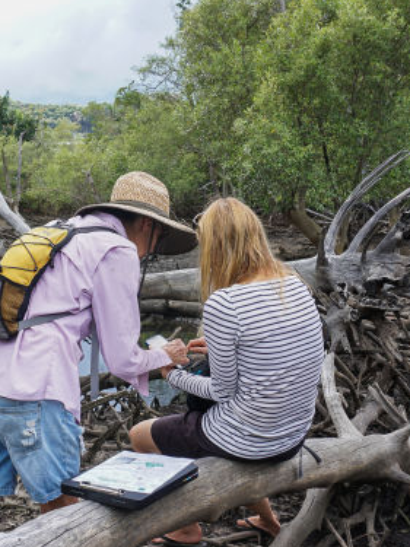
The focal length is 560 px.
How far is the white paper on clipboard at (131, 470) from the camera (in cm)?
177.0
